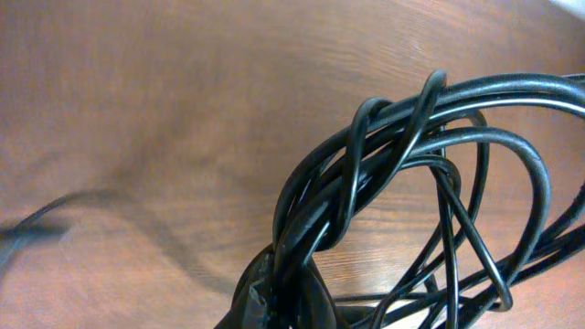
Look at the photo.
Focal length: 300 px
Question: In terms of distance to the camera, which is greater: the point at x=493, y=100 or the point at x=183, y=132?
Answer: That would be the point at x=183, y=132.

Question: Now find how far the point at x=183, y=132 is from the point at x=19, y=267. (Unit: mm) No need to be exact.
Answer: They're about 123 millimetres apart.

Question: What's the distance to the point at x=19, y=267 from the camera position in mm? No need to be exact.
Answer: Somewhere near 167 millimetres.

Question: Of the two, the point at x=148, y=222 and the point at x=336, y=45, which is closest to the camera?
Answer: the point at x=148, y=222

